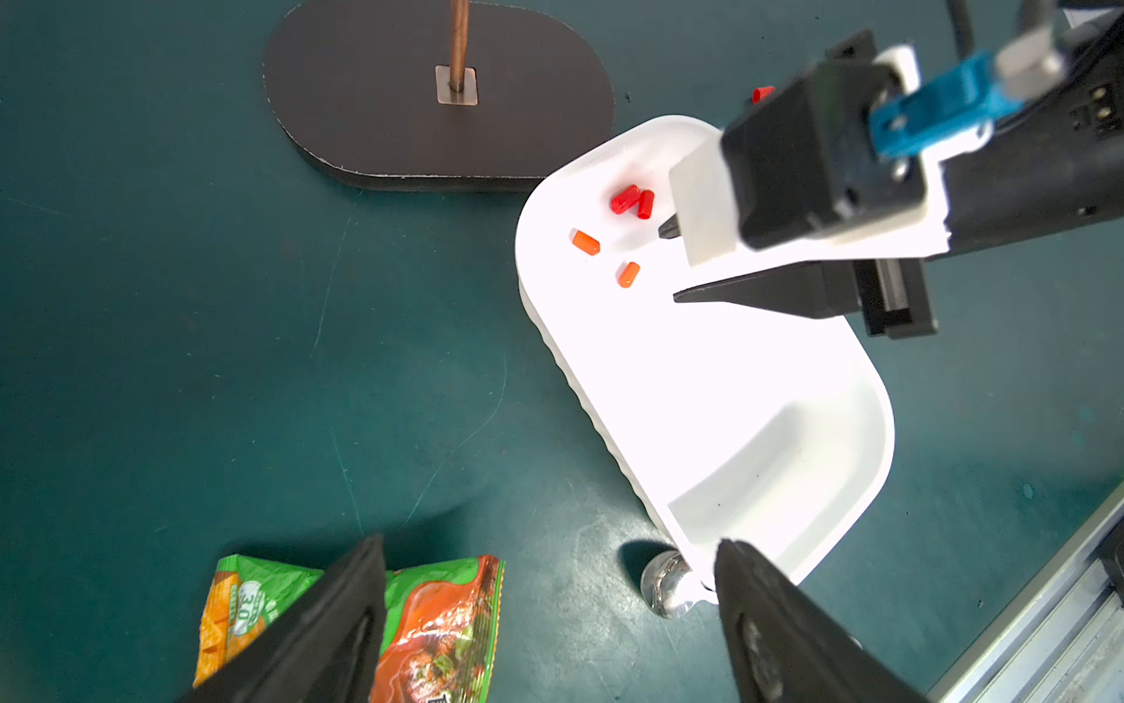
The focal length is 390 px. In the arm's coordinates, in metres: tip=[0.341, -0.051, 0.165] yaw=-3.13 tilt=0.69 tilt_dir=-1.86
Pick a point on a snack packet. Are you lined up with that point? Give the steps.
Snack packet: at (442, 599)
Spot straight below the gripper: (497, 477)
Error right in the picture: about -0.030 m
Error up in the picture: about -0.047 m
Picture right, in the arm's axes = (cos(yaw), sin(yaw)) = (cos(-3.13), sin(-3.13)) = (-1.000, -0.012)
Picture up, in the arm's axes = (-sin(yaw), cos(yaw)) = (0.012, -1.000)
Move = error right * picture right + error up * picture up = -0.030 * (-1.000, -0.012) + (-0.047) * (0.012, -1.000) = (0.029, 0.047) m
New position = tip + move = (0.341, -0.051) + (0.029, 0.047) = (0.370, -0.004) m
Distance to move = sqrt(0.029^2 + 0.047^2) = 0.055 m
Lined up (within 0.02 m)? 0.055 >= 0.02, so no
